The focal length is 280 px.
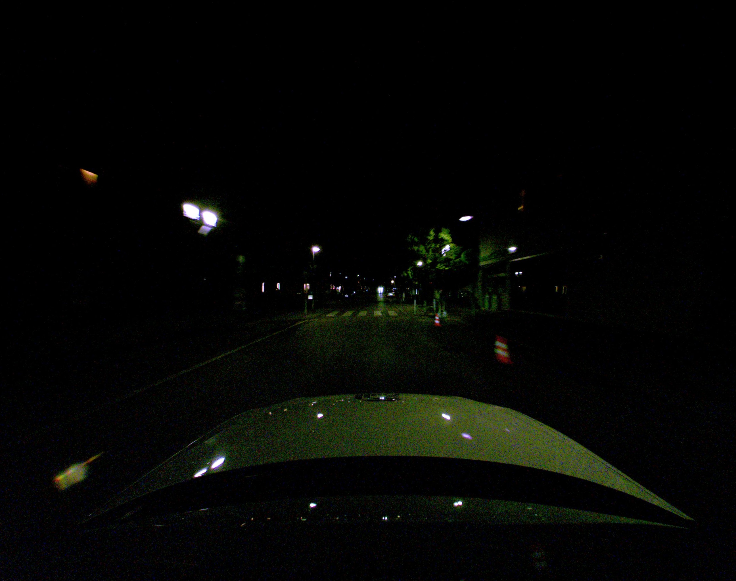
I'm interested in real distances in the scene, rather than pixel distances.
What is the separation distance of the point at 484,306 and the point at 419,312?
15.6 feet

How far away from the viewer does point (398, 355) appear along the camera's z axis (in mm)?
6609

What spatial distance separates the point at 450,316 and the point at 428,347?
846 cm

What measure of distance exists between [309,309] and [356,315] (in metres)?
6.15

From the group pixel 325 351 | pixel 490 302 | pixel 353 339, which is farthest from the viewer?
pixel 490 302

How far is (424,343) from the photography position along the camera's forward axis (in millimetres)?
8031

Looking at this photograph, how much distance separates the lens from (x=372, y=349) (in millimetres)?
7223

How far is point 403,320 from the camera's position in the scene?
14.1 m

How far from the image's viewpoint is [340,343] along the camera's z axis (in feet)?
27.0

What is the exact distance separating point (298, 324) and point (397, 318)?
5310 millimetres

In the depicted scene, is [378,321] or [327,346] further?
[378,321]

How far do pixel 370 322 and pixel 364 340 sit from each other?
4145mm

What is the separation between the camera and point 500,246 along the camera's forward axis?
16.3 metres

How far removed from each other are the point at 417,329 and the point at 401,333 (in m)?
1.18

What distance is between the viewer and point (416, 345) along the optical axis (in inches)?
304

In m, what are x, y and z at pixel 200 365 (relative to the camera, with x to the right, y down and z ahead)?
(-3.68, 1.60, 5.85)

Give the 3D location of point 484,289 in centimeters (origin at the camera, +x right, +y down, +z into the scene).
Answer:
(753, 6, 1858)

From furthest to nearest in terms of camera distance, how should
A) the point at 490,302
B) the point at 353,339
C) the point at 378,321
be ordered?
the point at 490,302 → the point at 378,321 → the point at 353,339

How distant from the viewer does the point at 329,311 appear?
68.2ft

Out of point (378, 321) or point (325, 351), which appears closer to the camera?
point (325, 351)

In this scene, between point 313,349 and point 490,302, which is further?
point 490,302

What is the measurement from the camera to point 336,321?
14041 mm

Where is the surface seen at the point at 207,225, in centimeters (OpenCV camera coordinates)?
(-635, -240, 1059)
